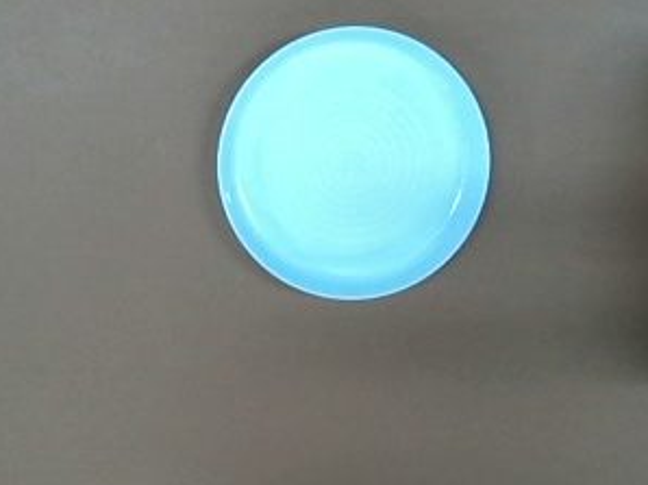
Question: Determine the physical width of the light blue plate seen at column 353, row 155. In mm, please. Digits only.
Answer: 186

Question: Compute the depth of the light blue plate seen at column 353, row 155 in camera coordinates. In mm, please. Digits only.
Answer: 586

